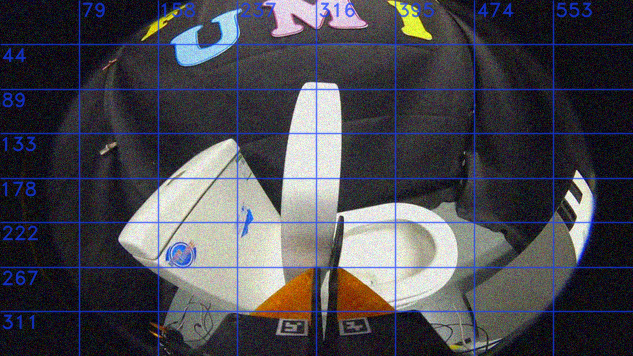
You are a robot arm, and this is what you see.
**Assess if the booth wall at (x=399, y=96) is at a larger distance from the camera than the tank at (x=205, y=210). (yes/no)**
Yes

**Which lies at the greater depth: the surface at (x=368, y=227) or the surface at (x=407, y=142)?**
The surface at (x=407, y=142)

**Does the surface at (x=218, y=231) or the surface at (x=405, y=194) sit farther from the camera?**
The surface at (x=405, y=194)

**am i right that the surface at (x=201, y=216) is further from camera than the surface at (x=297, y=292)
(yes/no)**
Yes

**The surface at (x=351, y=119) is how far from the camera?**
29.8 in

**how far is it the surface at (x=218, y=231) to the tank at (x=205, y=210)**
2.2 in

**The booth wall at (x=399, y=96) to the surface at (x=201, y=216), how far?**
33.9 in

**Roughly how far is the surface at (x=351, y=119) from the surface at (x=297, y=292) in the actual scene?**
30.6 in

